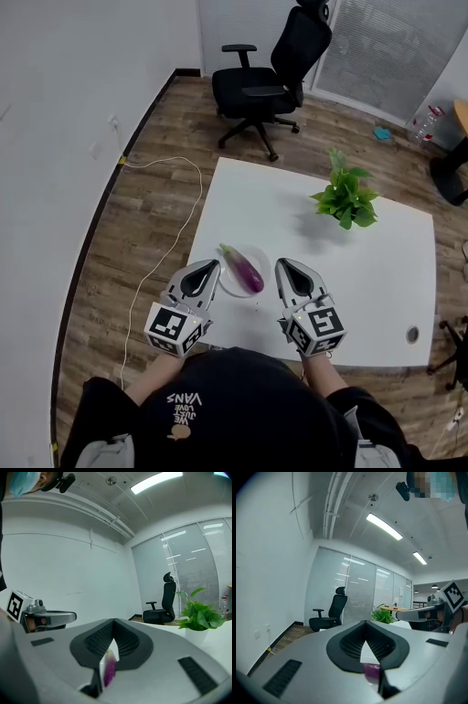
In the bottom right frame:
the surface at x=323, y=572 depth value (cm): 194
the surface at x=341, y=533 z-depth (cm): 214
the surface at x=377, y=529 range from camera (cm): 194
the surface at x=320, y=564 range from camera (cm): 192
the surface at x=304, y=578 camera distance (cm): 174
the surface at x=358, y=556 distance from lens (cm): 229
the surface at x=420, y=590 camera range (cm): 317
